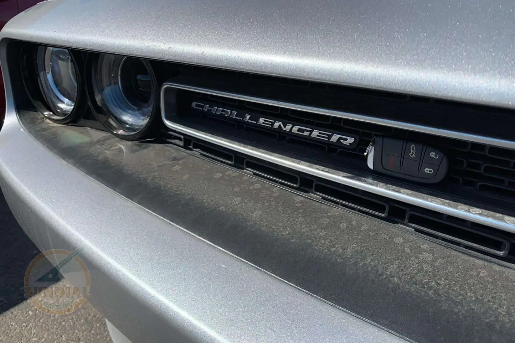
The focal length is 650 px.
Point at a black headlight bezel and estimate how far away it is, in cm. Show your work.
Pixel: (107, 115)
Opposite edges: (84, 69), (155, 134)
Span in pixels = sqrt((155 - 84)^2 + (134 - 69)^2) = 96 px
True span ≈ 14.5 cm
Distance from the camera = focal length * true span / span in pixels = 650 * 14.5 / 96 = 98.2 cm
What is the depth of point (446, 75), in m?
0.621
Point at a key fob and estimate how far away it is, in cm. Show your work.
Pixel: (406, 160)
Opposite edges: (366, 151), (447, 168)
Span in pixels = sqrt((447 - 366)^2 + (168 - 151)^2) = 83 px
True span ≈ 9.2 cm
Distance from the camera = focal length * true span / span in pixels = 650 * 9.2 / 83 = 72.0 cm
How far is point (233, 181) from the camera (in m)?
0.847
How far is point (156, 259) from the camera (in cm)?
73.6
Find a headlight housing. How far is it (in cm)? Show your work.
Pixel: (123, 95)
Opposite edges: (104, 54), (144, 137)
Span in pixels = sqrt((144 - 104)^2 + (137 - 54)^2) = 92 px
True span ≈ 14.1 cm
Distance from the camera = focal length * true span / span in pixels = 650 * 14.1 / 92 = 99.6 cm
